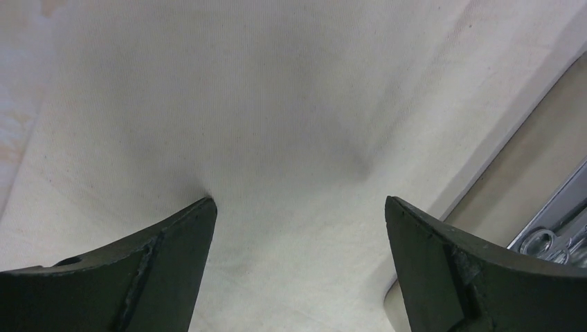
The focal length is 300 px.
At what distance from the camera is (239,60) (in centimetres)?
12.7

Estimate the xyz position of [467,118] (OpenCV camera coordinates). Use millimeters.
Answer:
(96, -27, 169)

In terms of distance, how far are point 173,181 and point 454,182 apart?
16.3cm

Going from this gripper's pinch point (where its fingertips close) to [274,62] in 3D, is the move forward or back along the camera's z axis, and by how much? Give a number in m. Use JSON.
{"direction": "back", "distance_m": 0.018}

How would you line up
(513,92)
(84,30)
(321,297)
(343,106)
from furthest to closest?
(321,297)
(513,92)
(343,106)
(84,30)

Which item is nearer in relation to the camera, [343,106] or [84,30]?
[84,30]

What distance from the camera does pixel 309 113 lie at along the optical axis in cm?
14.5

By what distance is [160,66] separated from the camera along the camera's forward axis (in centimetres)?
12.1

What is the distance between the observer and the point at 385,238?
0.19 m

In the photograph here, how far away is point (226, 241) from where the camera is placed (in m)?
0.16

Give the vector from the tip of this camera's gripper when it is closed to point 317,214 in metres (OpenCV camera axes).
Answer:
(0.011, 0.008, 0.021)

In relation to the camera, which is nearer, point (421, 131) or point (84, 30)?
point (84, 30)

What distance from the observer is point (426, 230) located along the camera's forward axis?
101 mm

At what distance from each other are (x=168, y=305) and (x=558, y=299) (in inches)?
4.02

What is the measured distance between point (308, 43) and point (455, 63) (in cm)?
7.9

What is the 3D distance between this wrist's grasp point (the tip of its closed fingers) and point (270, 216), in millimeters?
22

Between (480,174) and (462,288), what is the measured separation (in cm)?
13.5

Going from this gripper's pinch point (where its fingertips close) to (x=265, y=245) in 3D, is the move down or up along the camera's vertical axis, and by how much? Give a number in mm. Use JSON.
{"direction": "down", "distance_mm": 26}

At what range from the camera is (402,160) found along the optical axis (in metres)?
0.17

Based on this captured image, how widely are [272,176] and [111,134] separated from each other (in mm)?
74

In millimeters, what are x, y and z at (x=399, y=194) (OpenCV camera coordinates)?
(61, 17, 179)

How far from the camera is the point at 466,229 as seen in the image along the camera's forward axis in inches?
7.48

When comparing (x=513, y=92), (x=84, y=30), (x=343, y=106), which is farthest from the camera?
(x=513, y=92)

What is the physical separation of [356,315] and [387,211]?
111 mm

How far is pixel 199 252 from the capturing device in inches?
5.02

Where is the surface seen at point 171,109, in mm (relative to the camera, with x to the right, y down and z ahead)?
(-55, -24, 129)

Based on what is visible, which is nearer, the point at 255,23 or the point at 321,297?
the point at 255,23
